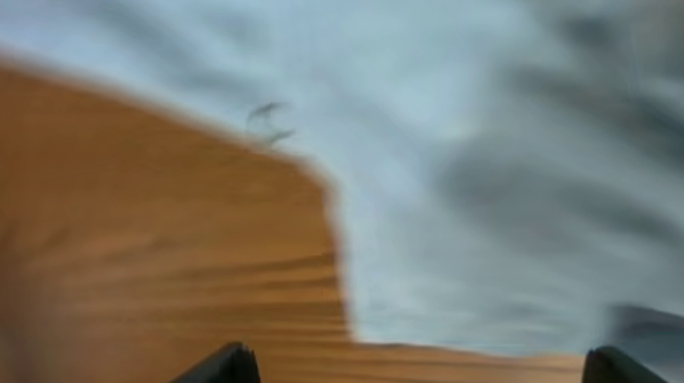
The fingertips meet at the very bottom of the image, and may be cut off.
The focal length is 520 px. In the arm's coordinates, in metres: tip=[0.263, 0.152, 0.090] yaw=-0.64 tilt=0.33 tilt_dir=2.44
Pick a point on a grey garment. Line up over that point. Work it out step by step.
Grey garment: pixel (542, 233)
Going straight down, the gripper lands at: (511, 175)
Gap right in the image ~ 0.012 m
Gap up in the image ~ -0.021 m
Image right, in the arm's axes = (cos(yaw), sin(yaw)) = (cos(-0.64), sin(-0.64)) = (0.802, -0.597)
Image up, in the arm's axes = (-sin(yaw), cos(yaw)) = (0.597, 0.802)
Move = gap right * image right + gap up * image up = 0.012 * (0.802, -0.597) + (-0.021) * (0.597, 0.802) = (-0.003, -0.024) m
Goal = tip + move = (0.263, 0.152) + (-0.003, -0.024) = (0.260, 0.128) m
Distance to move = sqrt((-0.003)**2 + (-0.024)**2) = 0.024 m
Lined up to begin with (within 0.02 m)? 0.024 >= 0.02, so no
